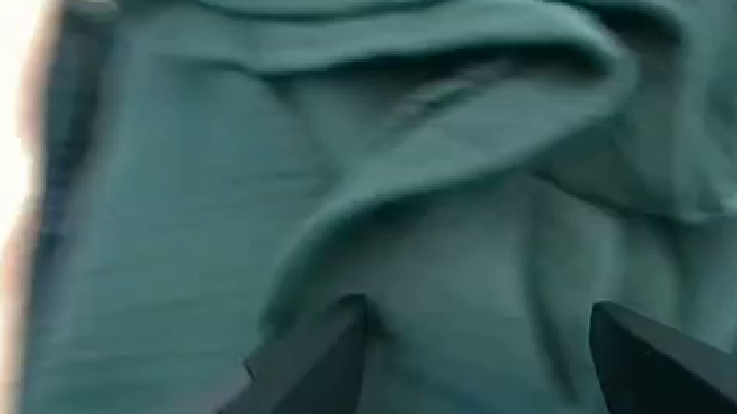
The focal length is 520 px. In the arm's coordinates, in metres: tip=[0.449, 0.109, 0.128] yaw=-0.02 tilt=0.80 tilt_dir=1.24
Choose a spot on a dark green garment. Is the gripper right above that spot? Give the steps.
Dark green garment: pixel (474, 246)
Where the gripper would land: (474, 335)
Error right in the image ≈ -0.002 m
Error up in the image ≈ 0.017 m
Image right, in the arm's axes = (cos(yaw), sin(yaw)) = (cos(-0.02), sin(-0.02)) = (1.000, -0.020)
Image up, in the arm's axes = (-sin(yaw), cos(yaw)) = (0.020, 1.000)
Move = error right × image right + error up × image up = -0.002 × (1.000, -0.020) + 0.017 × (0.020, 1.000) = (-0.002, 0.017) m
Goal = tip + move = (0.449, 0.109) + (-0.002, 0.017) = (0.447, 0.126) m
Distance to move = √((-0.002)² + 0.017²) = 0.017 m
Lined up (within 0.02 m)? 0.017 < 0.02, so yes
